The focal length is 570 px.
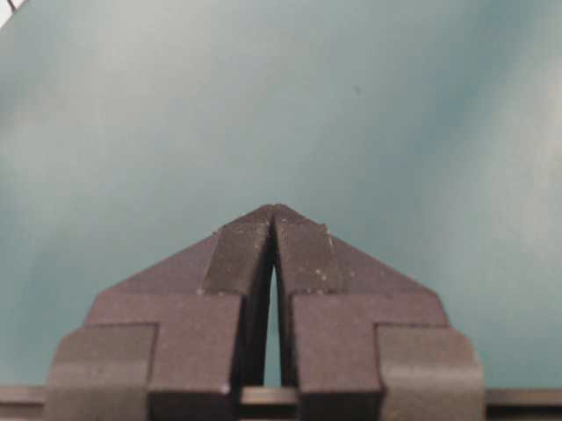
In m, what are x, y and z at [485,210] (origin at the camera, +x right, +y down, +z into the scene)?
(0.088, -0.003, 0.242)

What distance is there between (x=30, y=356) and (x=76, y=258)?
4.2 cm

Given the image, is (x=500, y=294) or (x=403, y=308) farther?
(x=500, y=294)

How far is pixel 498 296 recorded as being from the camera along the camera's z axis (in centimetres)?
22.2

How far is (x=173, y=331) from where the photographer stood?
0.078 meters

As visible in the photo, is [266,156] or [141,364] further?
[266,156]

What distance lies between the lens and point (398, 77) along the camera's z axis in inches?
10.96

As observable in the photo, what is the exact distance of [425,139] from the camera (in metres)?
0.261

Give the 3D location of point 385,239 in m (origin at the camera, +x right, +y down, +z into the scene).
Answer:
(0.044, 0.009, 0.236)

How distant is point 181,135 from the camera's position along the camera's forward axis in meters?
0.263

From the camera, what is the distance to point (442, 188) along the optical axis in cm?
24.8

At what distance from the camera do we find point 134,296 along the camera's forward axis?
0.085 m

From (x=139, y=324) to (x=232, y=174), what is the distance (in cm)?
17.6

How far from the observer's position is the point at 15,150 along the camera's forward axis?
0.850 feet

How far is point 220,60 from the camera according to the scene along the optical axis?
0.285 m

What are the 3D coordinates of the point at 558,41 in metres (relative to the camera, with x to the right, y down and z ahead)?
(0.140, -0.088, 0.283)

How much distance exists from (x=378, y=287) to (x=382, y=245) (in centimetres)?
14.6

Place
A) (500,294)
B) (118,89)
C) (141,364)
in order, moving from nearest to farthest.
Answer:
(141,364) < (500,294) < (118,89)

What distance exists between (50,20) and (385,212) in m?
0.199

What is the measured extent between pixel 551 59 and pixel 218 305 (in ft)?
0.848

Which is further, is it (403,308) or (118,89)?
(118,89)

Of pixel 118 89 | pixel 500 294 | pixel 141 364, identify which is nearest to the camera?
pixel 141 364

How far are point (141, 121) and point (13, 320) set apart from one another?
10.4 cm
